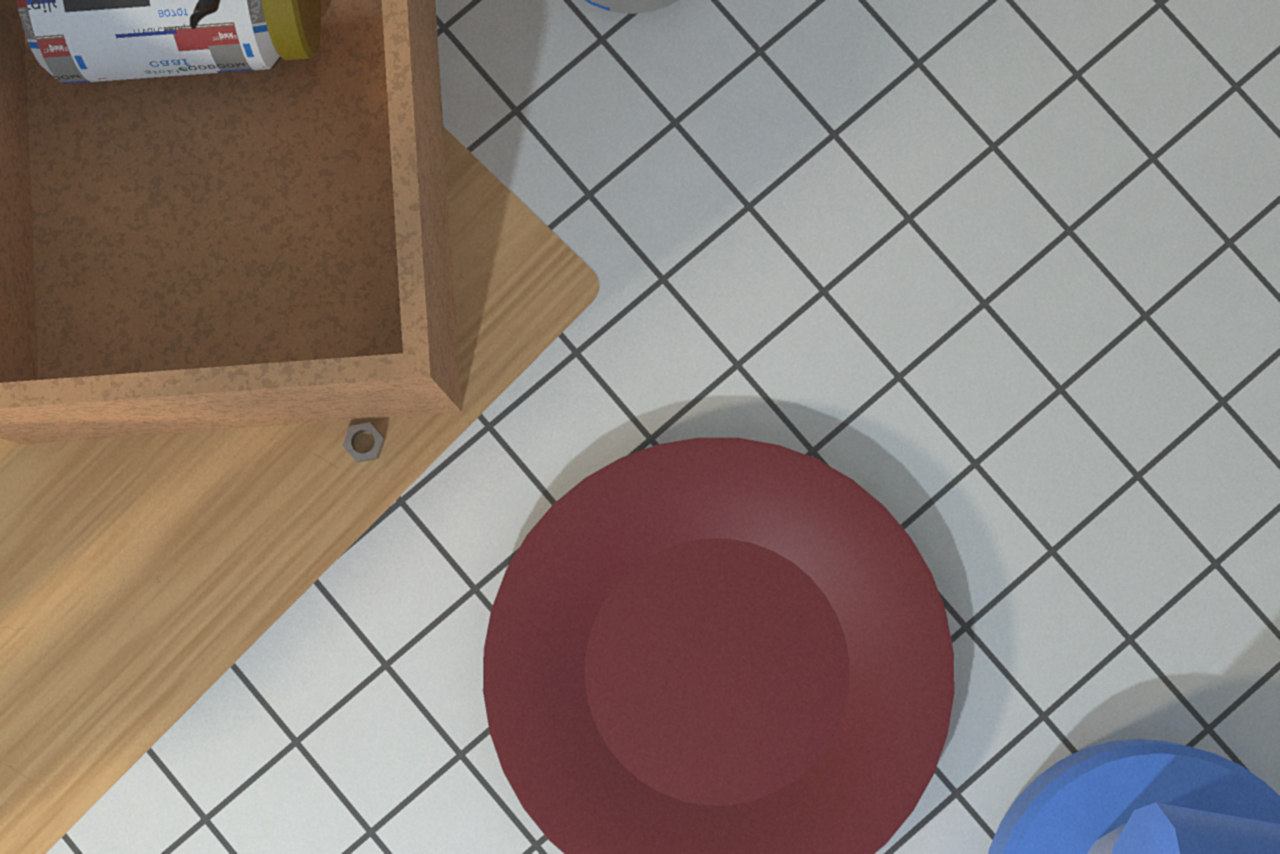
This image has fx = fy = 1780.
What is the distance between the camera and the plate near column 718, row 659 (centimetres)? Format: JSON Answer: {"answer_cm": 79}
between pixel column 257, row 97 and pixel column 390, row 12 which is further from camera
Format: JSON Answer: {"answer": "pixel column 257, row 97"}
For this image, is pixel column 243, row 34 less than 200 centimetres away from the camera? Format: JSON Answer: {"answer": true}
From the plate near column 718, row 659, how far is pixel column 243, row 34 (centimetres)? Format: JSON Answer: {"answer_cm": 34}
